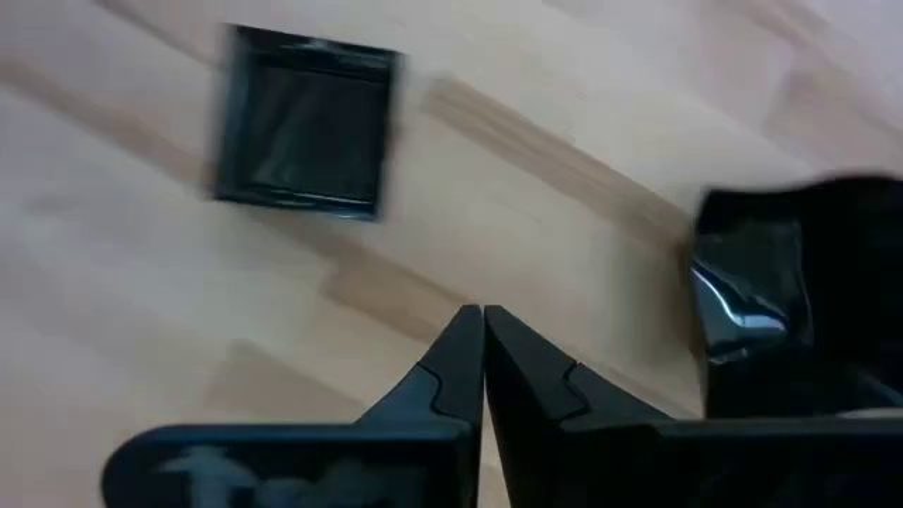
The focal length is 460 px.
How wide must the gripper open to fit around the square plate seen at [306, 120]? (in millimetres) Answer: about 60 millimetres
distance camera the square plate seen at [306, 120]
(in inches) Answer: about 6.5 inches
